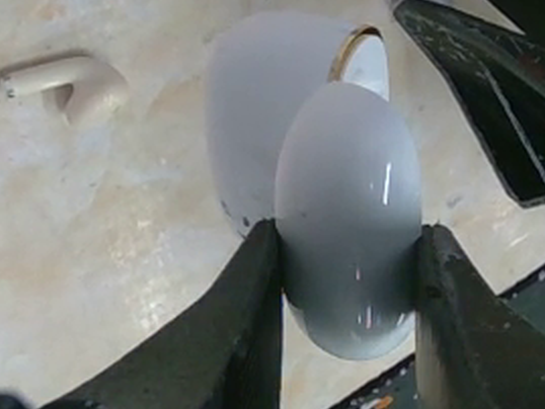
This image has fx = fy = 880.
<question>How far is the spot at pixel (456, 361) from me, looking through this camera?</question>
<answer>9.2 cm</answer>
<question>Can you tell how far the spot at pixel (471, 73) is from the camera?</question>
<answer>28.5 cm</answer>
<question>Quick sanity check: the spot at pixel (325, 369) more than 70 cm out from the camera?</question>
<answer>no</answer>
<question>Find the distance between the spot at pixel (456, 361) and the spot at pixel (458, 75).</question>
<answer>21.2 cm</answer>
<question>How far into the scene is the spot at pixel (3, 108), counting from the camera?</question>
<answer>22.9 cm</answer>
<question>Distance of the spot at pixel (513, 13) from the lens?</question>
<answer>29.3 cm</answer>
